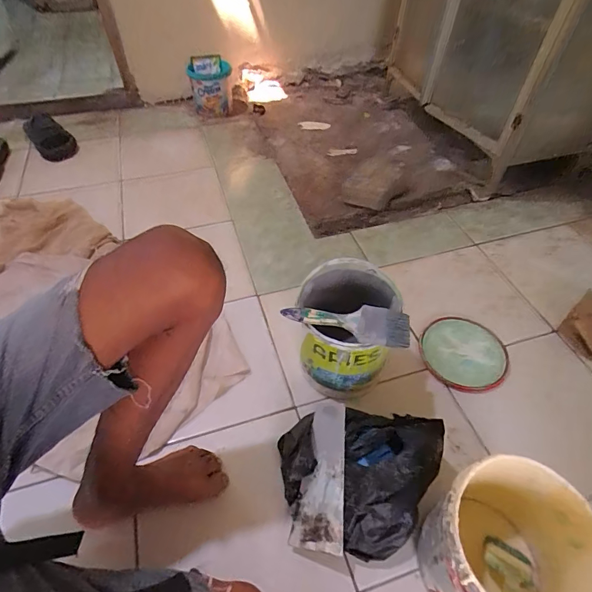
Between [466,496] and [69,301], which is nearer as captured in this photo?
[69,301]

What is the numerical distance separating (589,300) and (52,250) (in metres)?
1.33

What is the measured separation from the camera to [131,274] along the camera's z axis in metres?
0.44

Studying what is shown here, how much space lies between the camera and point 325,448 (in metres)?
0.64

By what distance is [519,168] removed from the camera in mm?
1244

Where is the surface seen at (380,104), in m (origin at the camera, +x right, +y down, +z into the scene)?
(0.384, -0.872, 1.811)

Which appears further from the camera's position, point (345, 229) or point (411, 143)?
point (411, 143)

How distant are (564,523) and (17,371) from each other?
667 mm

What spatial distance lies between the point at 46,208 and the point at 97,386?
102.3 centimetres

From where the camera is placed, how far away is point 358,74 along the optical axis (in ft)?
5.78

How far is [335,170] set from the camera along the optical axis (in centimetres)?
141.0

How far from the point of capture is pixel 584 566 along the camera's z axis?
45.5 cm

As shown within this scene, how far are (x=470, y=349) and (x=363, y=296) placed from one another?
29.2 centimetres

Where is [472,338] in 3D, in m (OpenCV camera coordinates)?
(0.388, 0.093, 0.876)

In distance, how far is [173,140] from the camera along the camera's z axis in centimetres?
165.0

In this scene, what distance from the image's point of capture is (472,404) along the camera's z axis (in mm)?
798

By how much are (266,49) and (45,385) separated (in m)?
2.08

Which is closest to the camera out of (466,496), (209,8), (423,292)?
(466,496)

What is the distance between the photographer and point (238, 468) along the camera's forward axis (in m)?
0.71

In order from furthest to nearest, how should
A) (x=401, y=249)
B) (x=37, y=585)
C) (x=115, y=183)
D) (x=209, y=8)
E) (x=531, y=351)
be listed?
(x=209, y=8)
(x=115, y=183)
(x=401, y=249)
(x=531, y=351)
(x=37, y=585)

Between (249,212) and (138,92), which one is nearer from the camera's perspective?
(249,212)

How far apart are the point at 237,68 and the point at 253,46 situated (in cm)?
13.7

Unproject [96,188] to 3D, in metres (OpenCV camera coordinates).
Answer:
(-0.728, -0.391, 1.449)
